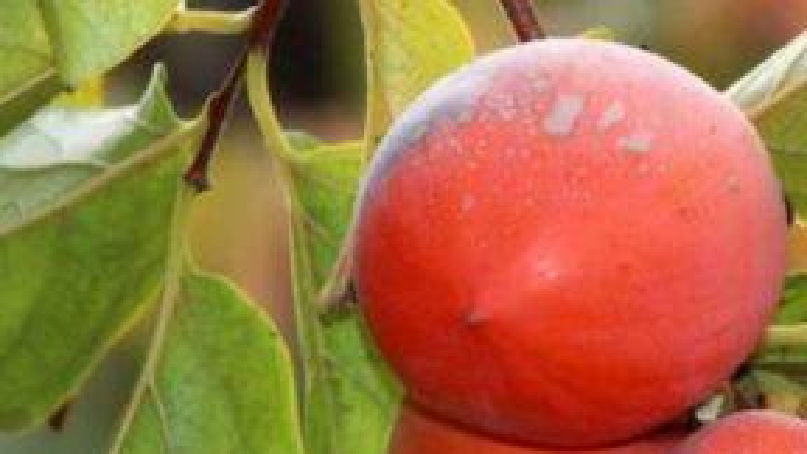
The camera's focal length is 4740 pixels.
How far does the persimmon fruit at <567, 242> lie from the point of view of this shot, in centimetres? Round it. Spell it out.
sixty-eight centimetres
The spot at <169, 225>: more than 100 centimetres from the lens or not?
no
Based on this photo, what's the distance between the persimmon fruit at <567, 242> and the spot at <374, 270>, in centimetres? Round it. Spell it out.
three centimetres
